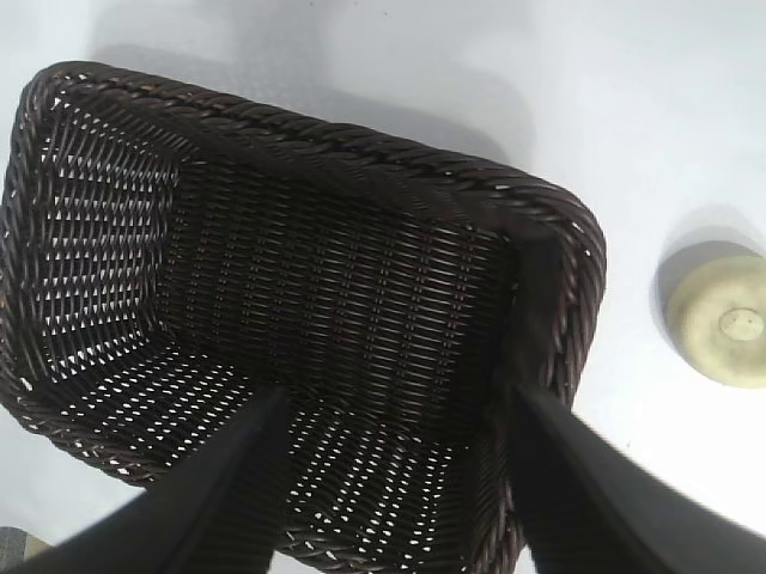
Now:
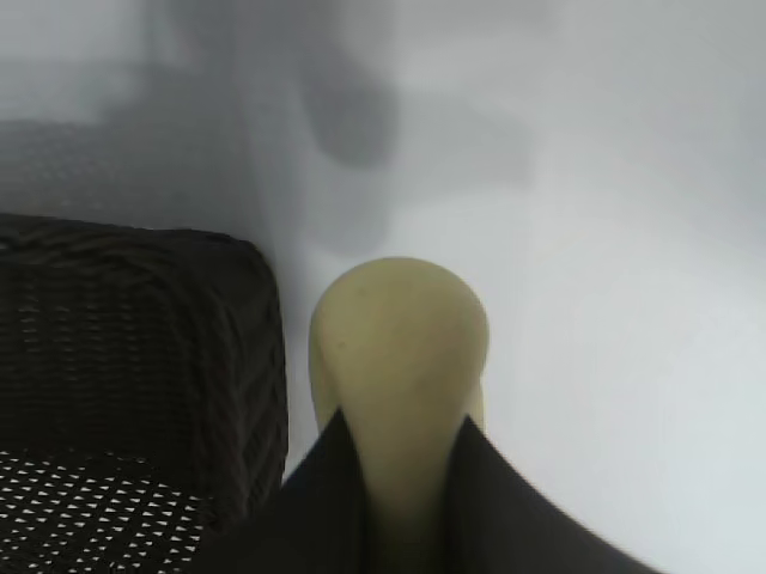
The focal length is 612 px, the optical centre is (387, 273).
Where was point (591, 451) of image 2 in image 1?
out of view
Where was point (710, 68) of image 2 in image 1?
out of view
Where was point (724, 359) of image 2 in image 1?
out of view
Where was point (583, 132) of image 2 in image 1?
out of view
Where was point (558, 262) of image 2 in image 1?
out of view
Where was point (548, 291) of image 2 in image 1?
out of view
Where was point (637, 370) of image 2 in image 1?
out of view
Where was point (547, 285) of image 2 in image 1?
out of view
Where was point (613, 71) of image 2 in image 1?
out of view
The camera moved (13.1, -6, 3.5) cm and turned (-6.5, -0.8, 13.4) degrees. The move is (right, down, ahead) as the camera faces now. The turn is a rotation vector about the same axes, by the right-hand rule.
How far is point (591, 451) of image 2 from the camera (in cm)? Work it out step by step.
In image 1: out of view, so can't triangulate
Estimated depth: about 27.3 cm
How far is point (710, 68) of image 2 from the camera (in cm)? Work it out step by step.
In image 1: out of view, so can't triangulate
Estimated depth: about 23.1 cm
